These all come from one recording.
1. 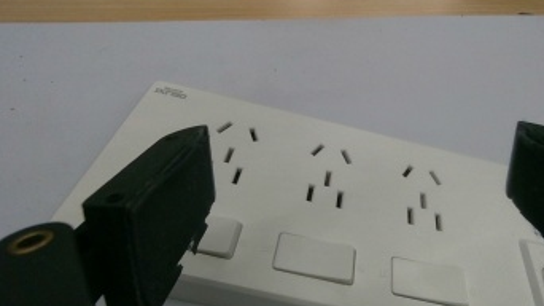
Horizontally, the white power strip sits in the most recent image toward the right.
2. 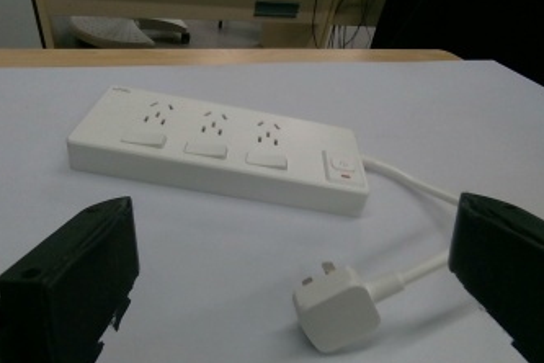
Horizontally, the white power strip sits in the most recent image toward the left.
